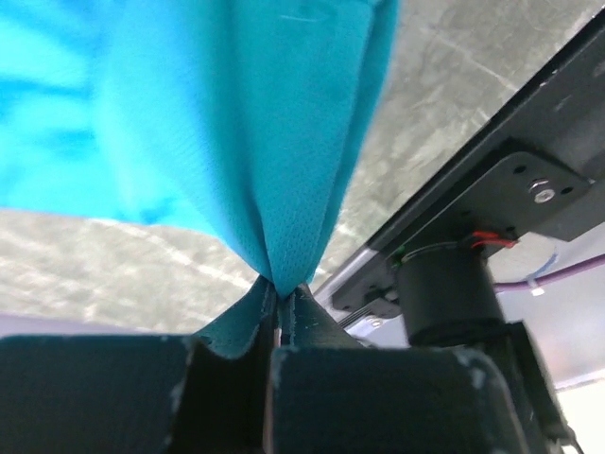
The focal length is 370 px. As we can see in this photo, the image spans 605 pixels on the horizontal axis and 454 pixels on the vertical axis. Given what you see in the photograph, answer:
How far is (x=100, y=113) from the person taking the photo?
174 mm

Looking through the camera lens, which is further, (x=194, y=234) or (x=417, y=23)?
(x=194, y=234)

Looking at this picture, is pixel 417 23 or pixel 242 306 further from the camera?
pixel 417 23

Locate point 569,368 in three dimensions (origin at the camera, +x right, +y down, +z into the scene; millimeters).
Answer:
(393, 203, 535)

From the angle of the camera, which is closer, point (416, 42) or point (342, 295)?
point (416, 42)

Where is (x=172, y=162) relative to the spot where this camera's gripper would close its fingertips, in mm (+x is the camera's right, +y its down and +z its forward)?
(-58, -51, 34)

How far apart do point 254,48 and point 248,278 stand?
0.193 m

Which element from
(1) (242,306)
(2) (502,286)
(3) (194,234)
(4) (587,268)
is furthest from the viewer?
(2) (502,286)

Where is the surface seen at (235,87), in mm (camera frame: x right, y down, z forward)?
(-28, -61, 158)

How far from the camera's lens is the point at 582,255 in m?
0.283

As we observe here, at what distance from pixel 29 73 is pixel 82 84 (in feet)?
0.068

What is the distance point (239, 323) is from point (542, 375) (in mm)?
161

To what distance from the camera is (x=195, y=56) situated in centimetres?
14.7

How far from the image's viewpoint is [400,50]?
0.155 m

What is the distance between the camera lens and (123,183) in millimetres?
205

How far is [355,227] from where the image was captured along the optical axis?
0.253m

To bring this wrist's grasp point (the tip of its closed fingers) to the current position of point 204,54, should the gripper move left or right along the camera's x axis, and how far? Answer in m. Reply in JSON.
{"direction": "left", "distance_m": 0.033}

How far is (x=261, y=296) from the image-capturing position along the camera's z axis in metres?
0.106

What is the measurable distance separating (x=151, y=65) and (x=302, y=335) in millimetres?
132

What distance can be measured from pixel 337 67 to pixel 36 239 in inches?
9.18

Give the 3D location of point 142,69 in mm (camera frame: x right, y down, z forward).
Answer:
(-67, -67, 155)

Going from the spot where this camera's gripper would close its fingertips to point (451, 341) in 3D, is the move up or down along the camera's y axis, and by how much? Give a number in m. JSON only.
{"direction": "down", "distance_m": 0.051}

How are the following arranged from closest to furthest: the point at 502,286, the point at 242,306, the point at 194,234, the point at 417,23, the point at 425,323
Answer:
the point at 242,306 → the point at 417,23 → the point at 425,323 → the point at 194,234 → the point at 502,286

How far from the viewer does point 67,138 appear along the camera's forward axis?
186 millimetres

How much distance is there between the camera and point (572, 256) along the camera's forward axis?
0.283 metres

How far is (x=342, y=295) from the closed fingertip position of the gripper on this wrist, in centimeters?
17.6
